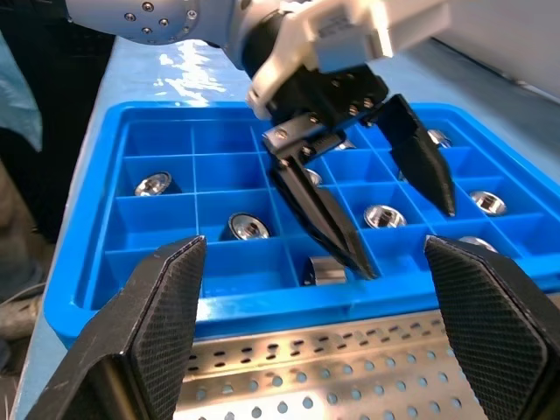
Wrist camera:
Pixel (x=202, y=349): more than 10 inches from the lens or not?
[A] No [B] Yes
A
Pixel (x=262, y=275): more than 6 inches from the lens or not?
[A] Yes [B] No
A
Pixel (x=175, y=180): more than 6.9 inches from the lens or not?
[A] No [B] Yes
B
Pixel (x=201, y=32): more than 5.2 inches from the lens or not?
[A] Yes [B] No
A
Pixel (x=115, y=83): more than 43 inches from the lens or not?
[A] Yes [B] No
B
Pixel (x=21, y=387): more than 3 inches from the lens or not?
[A] No [B] Yes
B
